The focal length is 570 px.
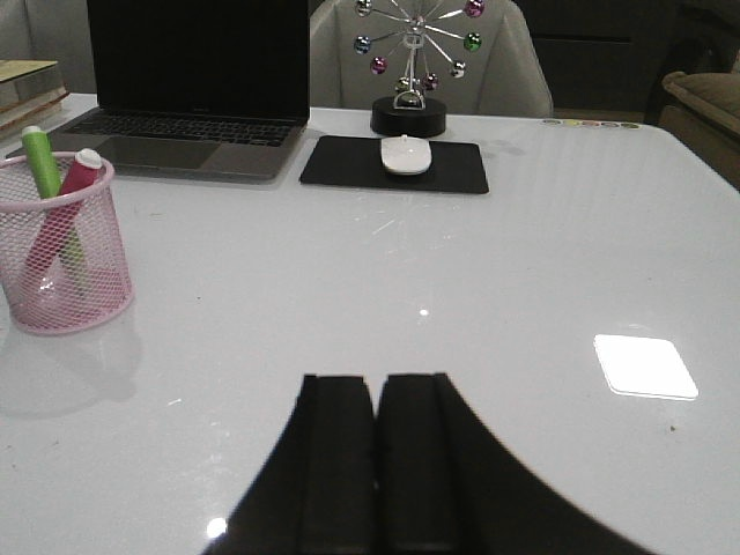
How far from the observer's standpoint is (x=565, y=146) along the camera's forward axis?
0.75 meters

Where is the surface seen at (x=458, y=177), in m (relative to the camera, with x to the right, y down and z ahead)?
(0.105, -0.099, 0.648)

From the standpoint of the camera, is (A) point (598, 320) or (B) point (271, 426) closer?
(B) point (271, 426)

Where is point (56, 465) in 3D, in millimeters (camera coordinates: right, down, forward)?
(-161, 105, 299)

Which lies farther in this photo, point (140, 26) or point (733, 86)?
point (733, 86)

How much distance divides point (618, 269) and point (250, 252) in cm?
31.4

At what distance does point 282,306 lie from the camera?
16.70 inches

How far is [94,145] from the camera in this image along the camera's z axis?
676 millimetres

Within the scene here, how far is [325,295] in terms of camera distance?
43.9 centimetres

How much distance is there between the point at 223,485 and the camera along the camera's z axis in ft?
0.95

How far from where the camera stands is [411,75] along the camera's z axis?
76.7 cm

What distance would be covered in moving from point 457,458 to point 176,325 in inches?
13.68

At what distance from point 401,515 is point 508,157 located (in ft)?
2.22

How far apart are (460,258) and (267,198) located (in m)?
0.21

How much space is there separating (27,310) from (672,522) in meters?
0.40

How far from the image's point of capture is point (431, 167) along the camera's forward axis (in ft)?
2.21

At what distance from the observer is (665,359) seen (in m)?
0.39

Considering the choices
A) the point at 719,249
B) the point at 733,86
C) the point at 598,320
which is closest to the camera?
the point at 598,320

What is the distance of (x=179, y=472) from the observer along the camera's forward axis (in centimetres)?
29.7

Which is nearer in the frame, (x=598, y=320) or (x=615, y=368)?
(x=615, y=368)

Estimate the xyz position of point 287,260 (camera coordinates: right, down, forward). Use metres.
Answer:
(-0.067, -0.003, 0.482)

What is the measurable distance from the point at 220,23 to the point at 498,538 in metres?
0.80

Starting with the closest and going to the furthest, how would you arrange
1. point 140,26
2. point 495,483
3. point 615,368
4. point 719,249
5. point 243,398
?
point 495,483 < point 243,398 < point 615,368 < point 719,249 < point 140,26
